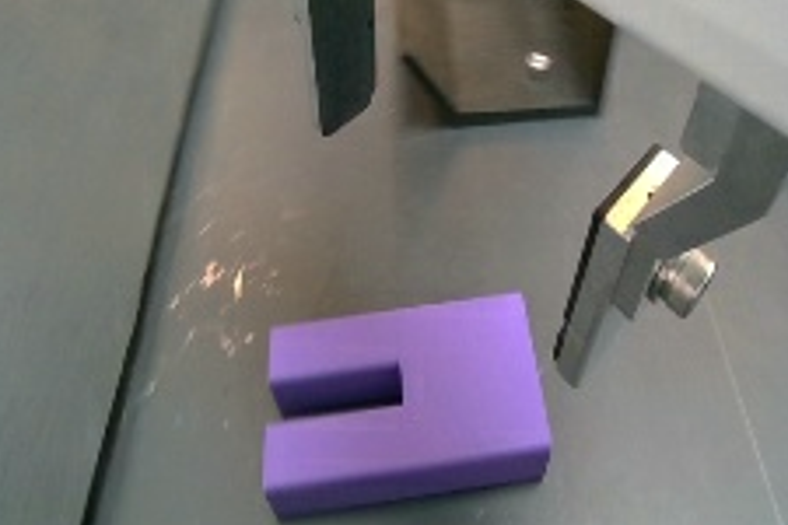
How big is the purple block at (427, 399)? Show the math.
True span: about 9.7 cm
Edges: (272, 424), (538, 383)
Span in the image = sqrt((538 - 272)^2 + (424 - 383)^2) = 269 px
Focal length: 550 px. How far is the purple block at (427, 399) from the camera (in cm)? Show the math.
Distance = focal length * true span / span in the image = 550 * 9.7 / 269 = 19.8 cm
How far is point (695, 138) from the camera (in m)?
0.093
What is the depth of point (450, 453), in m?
0.189
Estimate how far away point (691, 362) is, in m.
0.223
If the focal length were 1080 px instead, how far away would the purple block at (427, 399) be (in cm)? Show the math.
Distance = focal length * true span / span in the image = 1080 * 9.7 / 269 = 38.9 cm
